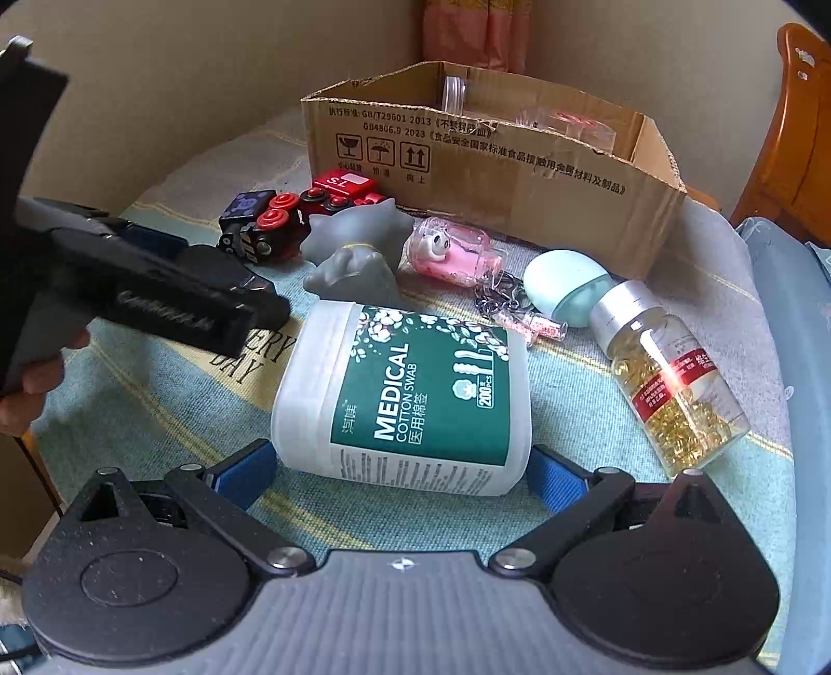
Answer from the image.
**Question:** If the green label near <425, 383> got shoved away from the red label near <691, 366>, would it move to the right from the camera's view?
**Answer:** no

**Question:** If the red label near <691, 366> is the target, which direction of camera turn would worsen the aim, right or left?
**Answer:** left

